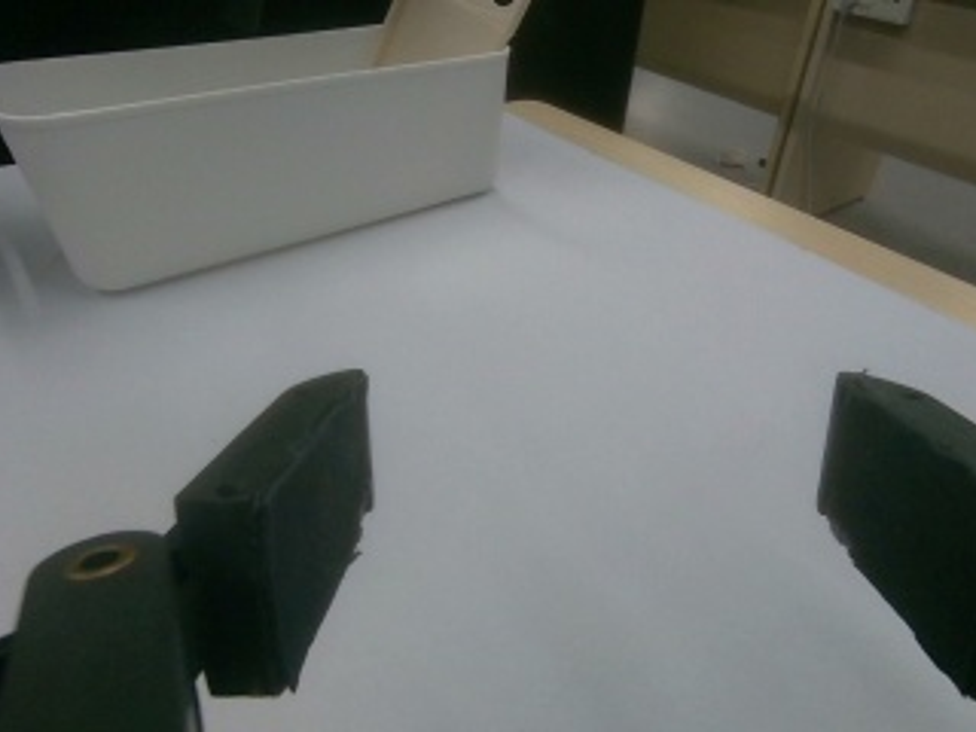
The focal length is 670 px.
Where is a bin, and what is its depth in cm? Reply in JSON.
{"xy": [272, 150], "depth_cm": 35.0}
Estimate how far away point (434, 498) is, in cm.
25.3
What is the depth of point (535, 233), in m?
0.42
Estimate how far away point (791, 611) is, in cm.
22.2
